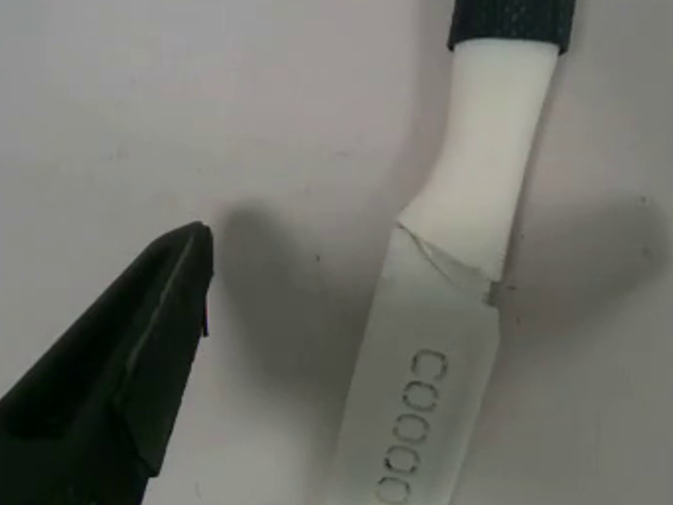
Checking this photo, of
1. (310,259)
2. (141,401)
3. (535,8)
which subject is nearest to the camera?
(141,401)

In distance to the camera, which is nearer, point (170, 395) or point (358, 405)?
point (170, 395)

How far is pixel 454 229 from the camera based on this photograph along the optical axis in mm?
153

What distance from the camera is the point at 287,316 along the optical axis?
6.65 inches

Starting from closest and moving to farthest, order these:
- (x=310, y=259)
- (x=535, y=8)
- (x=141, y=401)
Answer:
1. (x=141, y=401)
2. (x=535, y=8)
3. (x=310, y=259)

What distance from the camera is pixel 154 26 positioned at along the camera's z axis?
0.168 meters

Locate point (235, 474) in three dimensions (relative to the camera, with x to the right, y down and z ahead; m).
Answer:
(-0.026, 0.059, 0.173)

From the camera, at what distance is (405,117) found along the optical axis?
16.5 centimetres

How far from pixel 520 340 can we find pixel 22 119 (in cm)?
13.9

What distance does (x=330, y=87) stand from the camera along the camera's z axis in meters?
0.166

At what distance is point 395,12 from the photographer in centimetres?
16.3

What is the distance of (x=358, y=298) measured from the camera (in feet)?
0.550

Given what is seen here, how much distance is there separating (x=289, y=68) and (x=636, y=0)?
0.090 meters

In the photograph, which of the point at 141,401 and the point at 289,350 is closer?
the point at 141,401

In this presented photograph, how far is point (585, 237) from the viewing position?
16.2 cm

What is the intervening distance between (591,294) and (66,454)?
13.1cm

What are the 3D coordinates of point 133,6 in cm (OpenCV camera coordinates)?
(-5.0, -6.2, 16.9)

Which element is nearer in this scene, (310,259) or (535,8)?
(535,8)

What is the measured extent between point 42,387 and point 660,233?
14.5cm

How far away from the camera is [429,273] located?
6.06 inches

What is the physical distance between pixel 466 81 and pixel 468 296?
0.166ft

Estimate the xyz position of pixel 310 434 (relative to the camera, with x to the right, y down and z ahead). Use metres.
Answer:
(-0.006, 0.048, 0.171)

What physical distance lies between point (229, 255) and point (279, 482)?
62 millimetres
